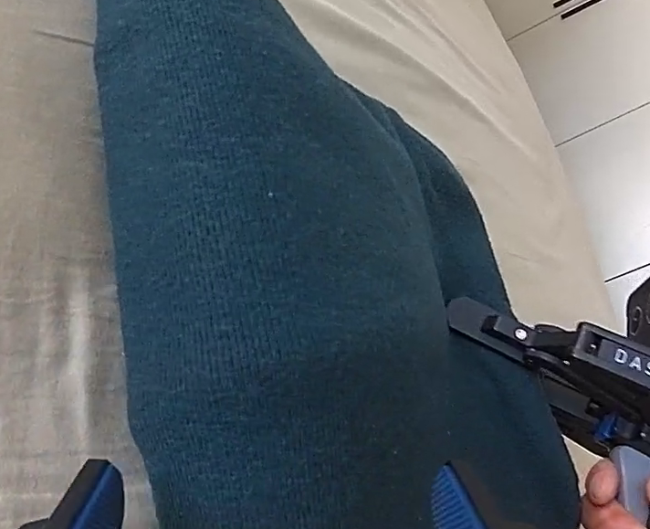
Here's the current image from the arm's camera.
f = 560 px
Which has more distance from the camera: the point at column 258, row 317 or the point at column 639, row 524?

the point at column 639, row 524

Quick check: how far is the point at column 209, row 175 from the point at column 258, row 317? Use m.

0.042 m

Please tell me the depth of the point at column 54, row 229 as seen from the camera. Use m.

0.152 m

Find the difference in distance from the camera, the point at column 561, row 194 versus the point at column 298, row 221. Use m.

0.726 m

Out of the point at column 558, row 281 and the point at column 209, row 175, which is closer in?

the point at column 209, row 175

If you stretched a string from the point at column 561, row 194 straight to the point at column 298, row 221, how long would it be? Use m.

0.839 m

